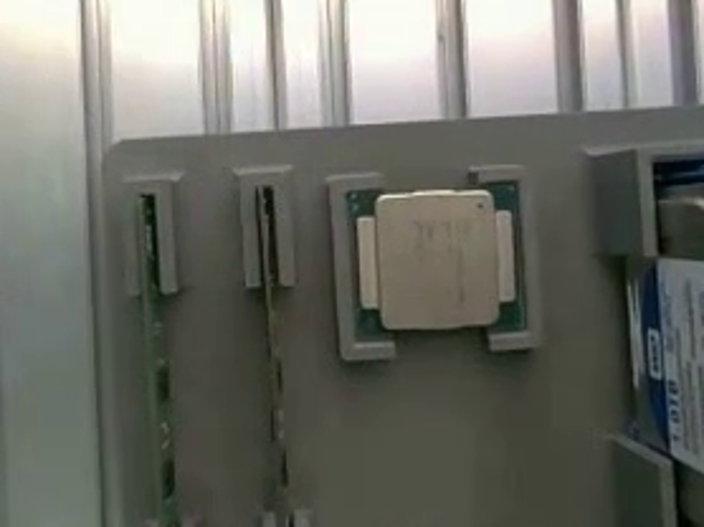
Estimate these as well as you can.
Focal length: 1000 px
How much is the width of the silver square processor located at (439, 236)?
3.8 centimeters.

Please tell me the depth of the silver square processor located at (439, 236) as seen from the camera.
31.4 centimeters.

